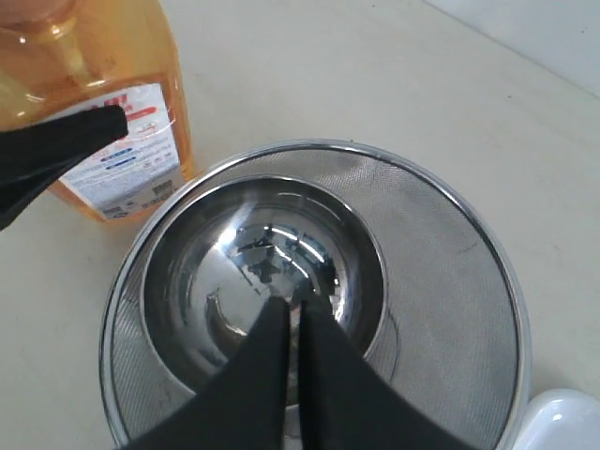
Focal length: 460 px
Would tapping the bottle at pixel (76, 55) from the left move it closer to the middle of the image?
yes
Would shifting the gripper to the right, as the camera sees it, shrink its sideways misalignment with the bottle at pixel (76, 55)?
no
